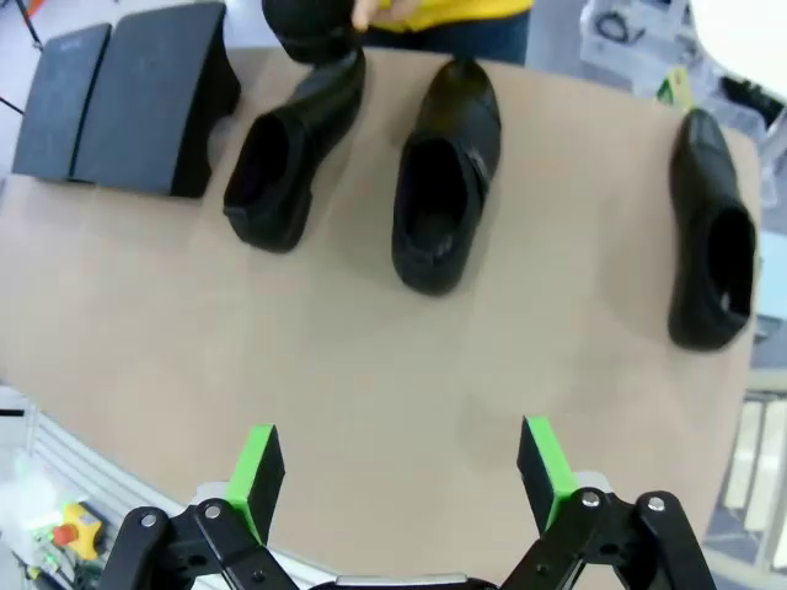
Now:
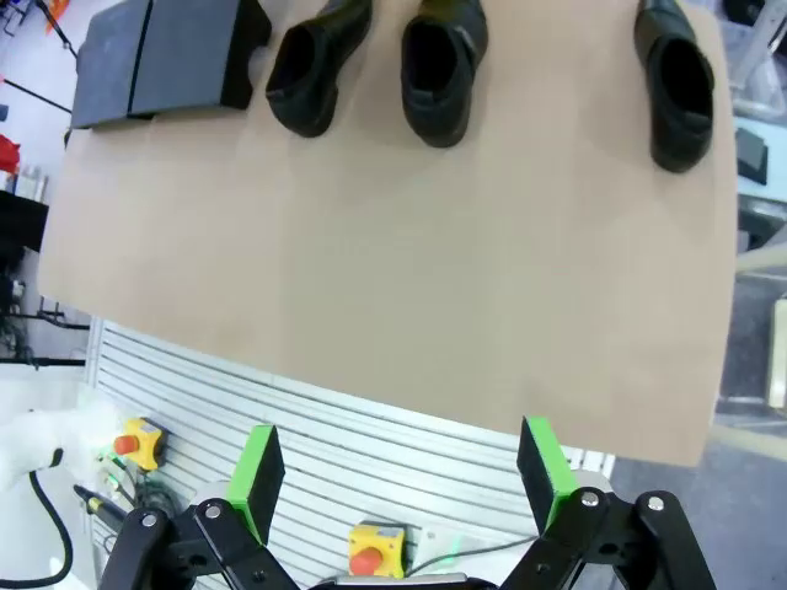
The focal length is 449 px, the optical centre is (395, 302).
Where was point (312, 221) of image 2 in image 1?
[271, 359]
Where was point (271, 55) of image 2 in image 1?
[237, 131]
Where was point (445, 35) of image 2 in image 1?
[455, 158]
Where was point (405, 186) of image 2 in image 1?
[382, 336]
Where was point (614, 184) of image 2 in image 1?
[622, 360]
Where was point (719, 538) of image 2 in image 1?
out of view
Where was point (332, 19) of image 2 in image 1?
[313, 105]
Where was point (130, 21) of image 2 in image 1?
[84, 56]
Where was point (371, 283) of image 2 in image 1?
[335, 444]
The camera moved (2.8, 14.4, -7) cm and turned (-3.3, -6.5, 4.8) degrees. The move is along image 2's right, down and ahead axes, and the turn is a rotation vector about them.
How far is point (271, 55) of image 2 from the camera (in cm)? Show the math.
Same point in image 1: (237, 131)
Lens distortion: too large to triangulate
Depth ≈ 59.9 cm
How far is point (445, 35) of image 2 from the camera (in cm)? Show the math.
Same point in image 1: (455, 158)
Lens distortion: too large to triangulate
Depth ≈ 43.4 cm
